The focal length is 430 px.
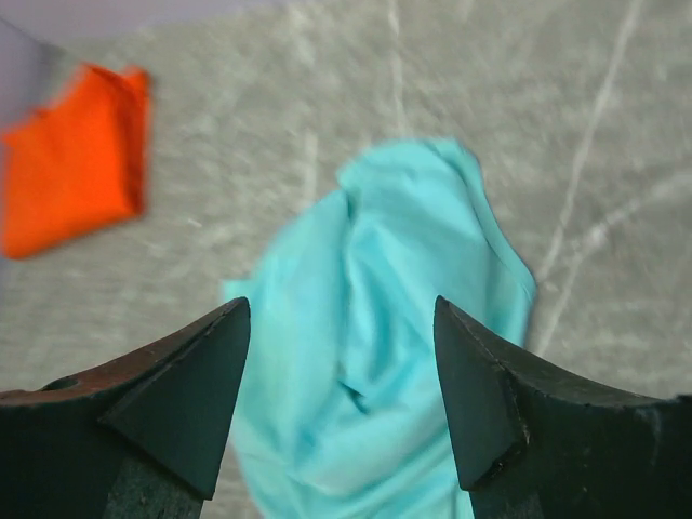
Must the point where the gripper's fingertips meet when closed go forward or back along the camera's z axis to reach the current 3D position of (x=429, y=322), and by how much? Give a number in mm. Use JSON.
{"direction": "forward", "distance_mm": 155}

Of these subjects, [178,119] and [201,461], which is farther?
[178,119]

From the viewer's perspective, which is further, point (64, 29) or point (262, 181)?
point (64, 29)

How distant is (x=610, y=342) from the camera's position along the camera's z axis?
1.063ft

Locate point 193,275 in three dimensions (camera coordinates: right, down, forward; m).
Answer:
(-0.181, 0.020, 0.476)

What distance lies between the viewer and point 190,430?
98mm

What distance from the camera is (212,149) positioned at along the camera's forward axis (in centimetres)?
49.8

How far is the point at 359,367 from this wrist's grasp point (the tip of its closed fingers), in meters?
0.182

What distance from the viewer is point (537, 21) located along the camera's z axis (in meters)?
0.388

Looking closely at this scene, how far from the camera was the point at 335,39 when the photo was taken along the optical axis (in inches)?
18.26

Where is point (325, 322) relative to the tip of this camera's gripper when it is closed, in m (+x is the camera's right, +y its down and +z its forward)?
(-0.017, 0.033, 0.186)

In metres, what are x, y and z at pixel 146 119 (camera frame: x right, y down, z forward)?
(-0.268, -0.177, 0.543)

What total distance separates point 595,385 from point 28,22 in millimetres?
836

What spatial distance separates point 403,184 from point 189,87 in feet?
1.079

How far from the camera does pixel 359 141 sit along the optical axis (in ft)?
1.414

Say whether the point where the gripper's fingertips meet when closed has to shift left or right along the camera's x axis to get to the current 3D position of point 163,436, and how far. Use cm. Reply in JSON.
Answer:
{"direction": "left", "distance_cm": 3.3}

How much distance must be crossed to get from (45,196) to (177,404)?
1.908 ft

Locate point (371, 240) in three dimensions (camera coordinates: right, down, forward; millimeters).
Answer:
(13, -13, 332)

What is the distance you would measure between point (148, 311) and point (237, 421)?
0.173 metres

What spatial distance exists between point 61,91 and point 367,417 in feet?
2.162

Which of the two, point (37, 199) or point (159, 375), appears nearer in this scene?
point (159, 375)

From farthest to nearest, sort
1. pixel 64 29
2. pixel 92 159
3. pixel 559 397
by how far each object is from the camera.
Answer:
1. pixel 64 29
2. pixel 92 159
3. pixel 559 397

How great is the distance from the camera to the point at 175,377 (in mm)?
90

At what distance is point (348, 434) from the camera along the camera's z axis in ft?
0.978

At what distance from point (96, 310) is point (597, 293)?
0.542 meters

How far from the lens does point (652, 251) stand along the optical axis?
1.065 feet

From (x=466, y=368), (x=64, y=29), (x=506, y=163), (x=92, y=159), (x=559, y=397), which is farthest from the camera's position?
(x=64, y=29)
